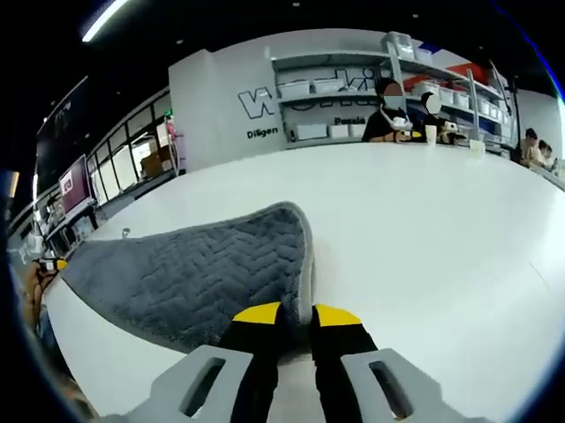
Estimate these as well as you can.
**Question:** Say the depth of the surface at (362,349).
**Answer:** ~6.0 cm

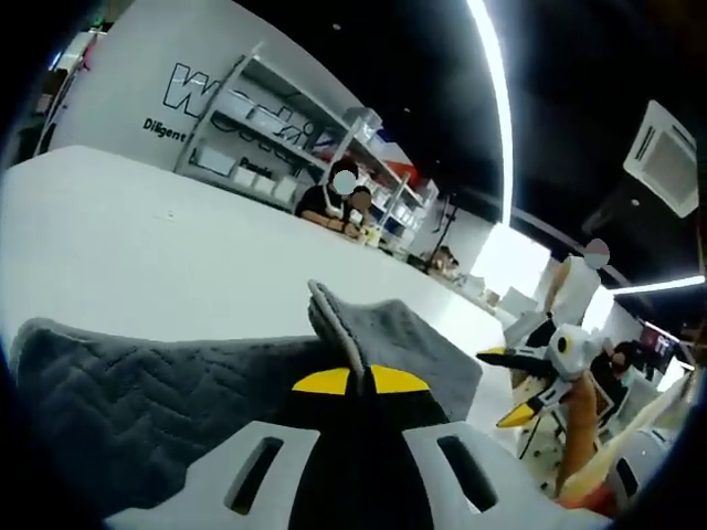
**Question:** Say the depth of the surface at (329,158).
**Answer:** ~271.1 cm

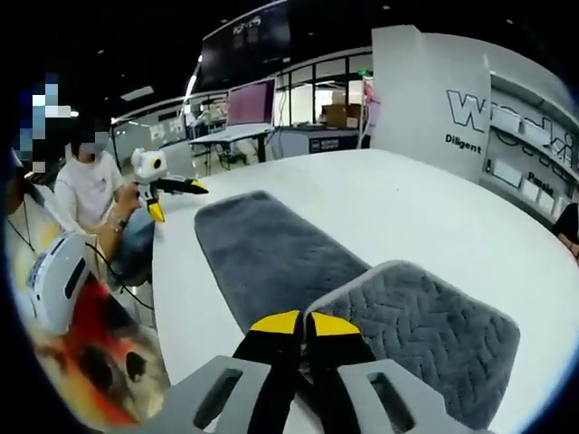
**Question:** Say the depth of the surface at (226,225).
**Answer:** ~30.4 cm

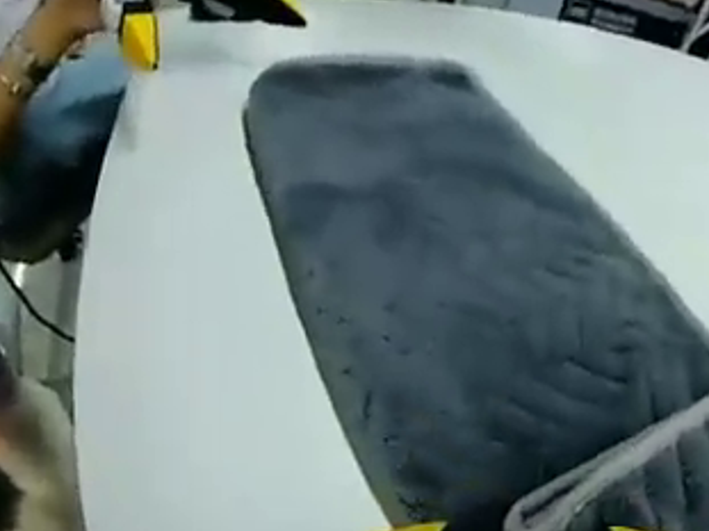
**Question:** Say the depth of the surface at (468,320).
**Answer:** ~18.1 cm

